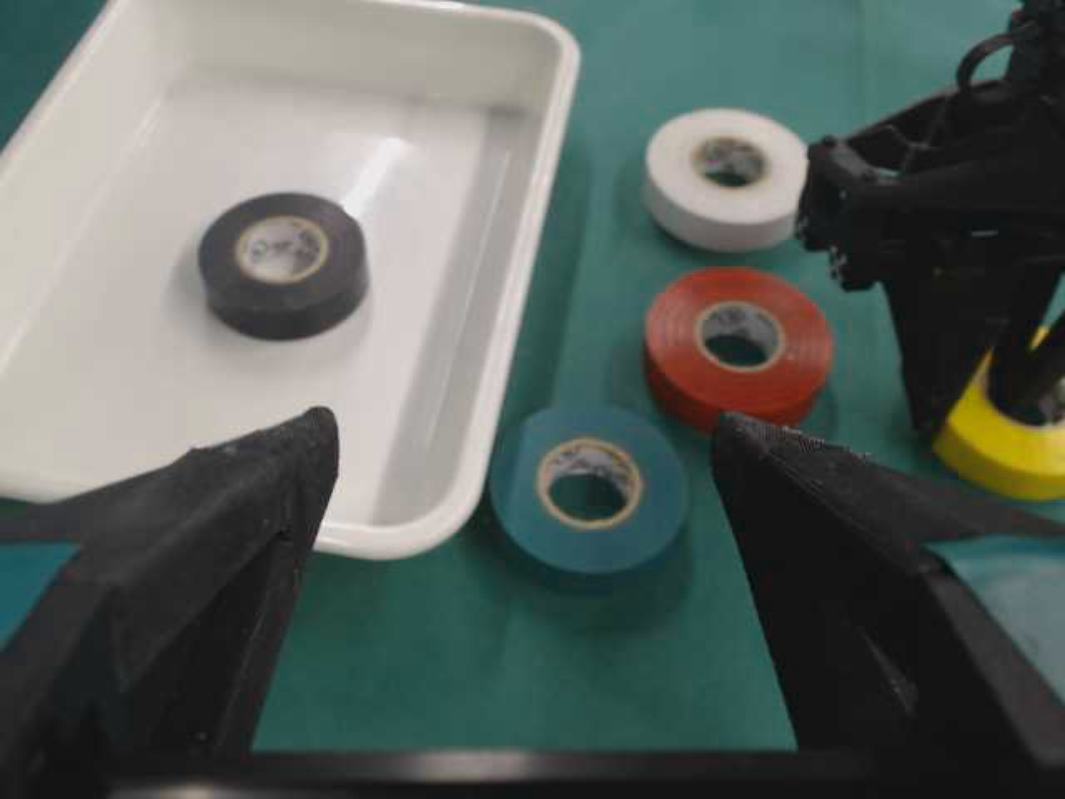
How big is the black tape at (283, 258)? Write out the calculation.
Physical size ≈ 6.3 cm
Opposite edges: (202, 274), (364, 259)
Size in pixels = sqrt((364 - 202)^2 + (274 - 259)^2) = 163 px
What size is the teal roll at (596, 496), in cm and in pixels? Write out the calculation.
Physical size ≈ 6.8 cm
Opposite edges: (491, 496), (688, 496)
Size in pixels = 688 - 491 = 197 px
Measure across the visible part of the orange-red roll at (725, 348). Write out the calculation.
Physical size ≈ 7.4 cm
Opposite edges: (644, 356), (831, 338)
Size in pixels = sqrt((831 - 644)^2 + (356 - 338)^2) = 188 px
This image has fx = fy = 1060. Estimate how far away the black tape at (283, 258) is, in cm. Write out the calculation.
Distance from the camera = focal length * physical size / size in pixels = 1060 * 6.3 / 163 = 41.0 cm
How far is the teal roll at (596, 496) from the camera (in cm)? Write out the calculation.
Distance from the camera = focal length * physical size / size in pixels = 1060 * 6.8 / 197 = 36.6 cm
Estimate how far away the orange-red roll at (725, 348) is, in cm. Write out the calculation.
Distance from the camera = focal length * physical size / size in pixels = 1060 * 7.4 / 188 = 41.7 cm
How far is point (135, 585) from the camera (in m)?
0.092
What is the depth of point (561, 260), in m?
0.460
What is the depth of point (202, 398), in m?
0.407
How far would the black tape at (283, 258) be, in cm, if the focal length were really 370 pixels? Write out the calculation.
Distance from the camera = focal length * physical size / size in pixels = 370 * 6.3 / 163 = 14.3 cm
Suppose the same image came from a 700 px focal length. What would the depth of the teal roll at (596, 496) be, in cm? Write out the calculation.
Distance from the camera = focal length * physical size / size in pixels = 700 * 6.8 / 197 = 24.2 cm
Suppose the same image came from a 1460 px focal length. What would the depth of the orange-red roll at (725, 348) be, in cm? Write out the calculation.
Distance from the camera = focal length * physical size / size in pixels = 1460 * 7.4 / 188 = 57.5 cm
